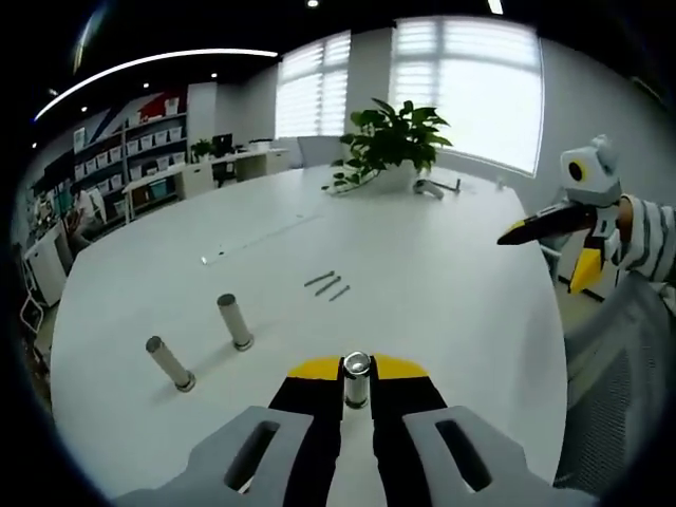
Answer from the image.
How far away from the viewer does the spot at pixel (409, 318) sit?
It's about 10.4 inches away.
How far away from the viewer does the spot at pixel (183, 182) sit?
It's about 75.2 inches away.
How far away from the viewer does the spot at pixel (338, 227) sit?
It's about 19.1 inches away.
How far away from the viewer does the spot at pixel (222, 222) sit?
It's about 19.5 inches away.
